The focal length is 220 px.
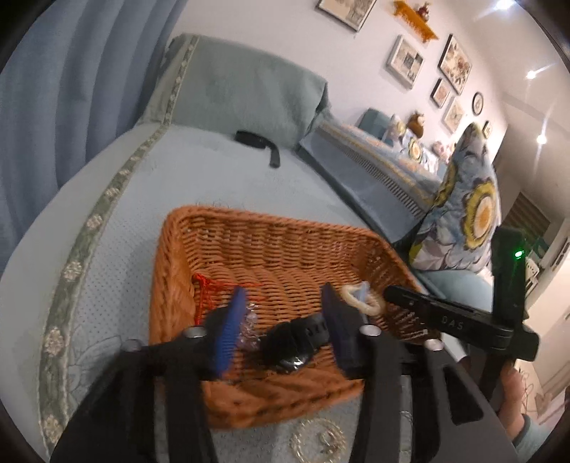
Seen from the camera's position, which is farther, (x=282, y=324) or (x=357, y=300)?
(x=357, y=300)

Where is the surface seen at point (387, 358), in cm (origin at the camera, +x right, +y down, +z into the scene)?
(3.5, 4.2, 6.0)

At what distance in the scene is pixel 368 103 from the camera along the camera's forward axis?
1186 millimetres

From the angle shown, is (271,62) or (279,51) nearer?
(271,62)

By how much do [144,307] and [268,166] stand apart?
55.0 cm

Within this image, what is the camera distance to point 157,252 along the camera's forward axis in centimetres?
14.6

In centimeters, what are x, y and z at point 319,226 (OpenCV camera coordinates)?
(4.3, -1.1, 27.0)

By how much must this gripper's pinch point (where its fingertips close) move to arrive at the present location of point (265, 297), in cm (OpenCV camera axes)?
(-1.9, 2.8, 8.6)

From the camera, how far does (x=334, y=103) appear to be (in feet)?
3.73

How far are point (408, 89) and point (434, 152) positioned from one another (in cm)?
69.7

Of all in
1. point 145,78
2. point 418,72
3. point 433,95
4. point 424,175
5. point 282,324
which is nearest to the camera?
point 282,324

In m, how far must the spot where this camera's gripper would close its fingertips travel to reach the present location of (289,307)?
0.09

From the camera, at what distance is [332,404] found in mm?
106

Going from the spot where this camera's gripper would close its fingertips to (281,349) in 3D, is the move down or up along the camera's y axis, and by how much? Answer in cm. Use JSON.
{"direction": "down", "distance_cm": 4.1}

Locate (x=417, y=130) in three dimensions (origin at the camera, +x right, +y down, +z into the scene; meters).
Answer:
(1.021, -0.809, 1.318)

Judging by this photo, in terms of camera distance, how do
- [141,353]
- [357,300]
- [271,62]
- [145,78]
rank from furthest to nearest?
1. [271,62]
2. [145,78]
3. [357,300]
4. [141,353]

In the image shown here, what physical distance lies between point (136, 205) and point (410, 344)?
34.8 centimetres

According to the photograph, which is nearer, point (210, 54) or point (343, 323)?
point (343, 323)

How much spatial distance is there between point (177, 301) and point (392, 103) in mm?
1684

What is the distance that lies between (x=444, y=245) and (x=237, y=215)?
450 millimetres

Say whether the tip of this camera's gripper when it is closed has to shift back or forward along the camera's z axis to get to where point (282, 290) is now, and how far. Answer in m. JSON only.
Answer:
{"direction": "forward", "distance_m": 0.103}

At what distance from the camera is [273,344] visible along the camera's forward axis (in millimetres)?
135

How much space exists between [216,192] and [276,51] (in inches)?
39.51

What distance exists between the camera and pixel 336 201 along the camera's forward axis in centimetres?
62.3

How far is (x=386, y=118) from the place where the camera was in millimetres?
1125

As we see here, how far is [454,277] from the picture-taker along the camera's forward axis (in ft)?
1.33

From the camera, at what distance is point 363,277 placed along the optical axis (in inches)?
12.14
